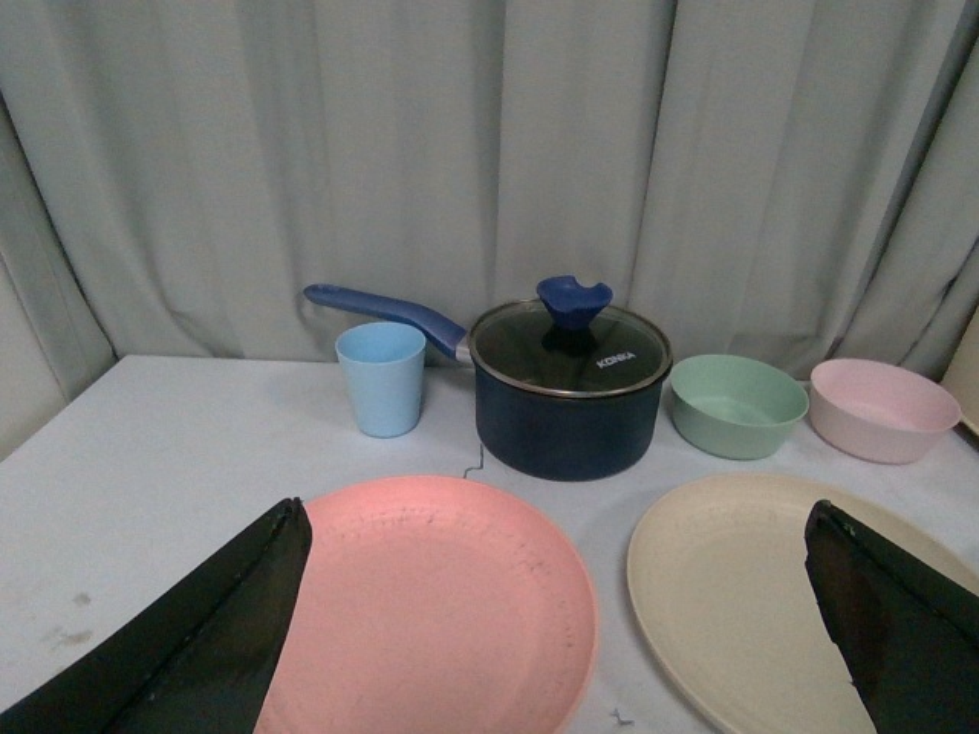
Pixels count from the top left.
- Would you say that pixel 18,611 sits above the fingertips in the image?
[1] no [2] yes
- 1
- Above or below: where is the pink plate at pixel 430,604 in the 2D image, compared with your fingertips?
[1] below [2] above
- 1
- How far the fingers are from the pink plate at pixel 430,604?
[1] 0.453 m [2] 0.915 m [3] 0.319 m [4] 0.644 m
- 3
